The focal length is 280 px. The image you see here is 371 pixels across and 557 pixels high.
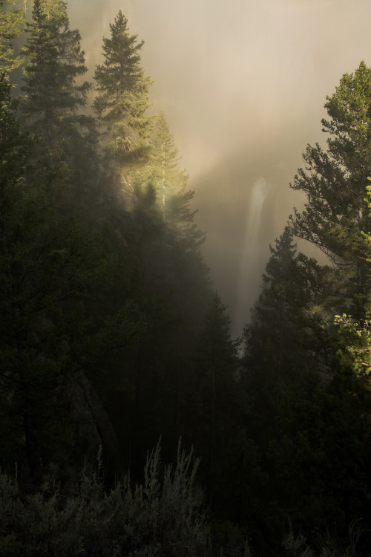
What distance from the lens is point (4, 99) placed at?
7.47 metres

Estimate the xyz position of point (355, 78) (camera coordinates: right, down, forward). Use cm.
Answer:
(693, -814, 1138)

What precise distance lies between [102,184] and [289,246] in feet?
61.0

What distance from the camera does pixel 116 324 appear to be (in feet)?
27.4

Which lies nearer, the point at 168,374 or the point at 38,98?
the point at 38,98

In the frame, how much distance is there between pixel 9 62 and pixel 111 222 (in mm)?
13828

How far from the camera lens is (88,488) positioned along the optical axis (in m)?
3.54

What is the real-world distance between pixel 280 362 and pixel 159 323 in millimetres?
11269

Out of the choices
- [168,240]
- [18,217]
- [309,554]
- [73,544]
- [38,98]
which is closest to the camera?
[73,544]

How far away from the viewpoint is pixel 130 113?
23.6 meters

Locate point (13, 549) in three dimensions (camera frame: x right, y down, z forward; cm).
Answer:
(-155, 245, 253)

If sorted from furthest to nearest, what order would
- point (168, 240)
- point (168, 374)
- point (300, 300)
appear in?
point (168, 240), point (168, 374), point (300, 300)

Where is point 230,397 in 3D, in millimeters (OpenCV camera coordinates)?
(2886, 7656, 17969)

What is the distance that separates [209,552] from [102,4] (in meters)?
93.1

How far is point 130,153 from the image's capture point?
23203 millimetres

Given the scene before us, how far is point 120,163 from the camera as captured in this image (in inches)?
953

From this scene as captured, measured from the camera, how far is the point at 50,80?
18516 mm

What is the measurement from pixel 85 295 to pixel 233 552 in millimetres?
6823

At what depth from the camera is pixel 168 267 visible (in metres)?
24.7

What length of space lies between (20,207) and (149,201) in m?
15.4

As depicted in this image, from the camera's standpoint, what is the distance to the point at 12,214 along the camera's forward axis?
6891 mm

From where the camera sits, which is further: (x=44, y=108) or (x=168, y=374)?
(x=168, y=374)

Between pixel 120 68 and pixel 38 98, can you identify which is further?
pixel 120 68
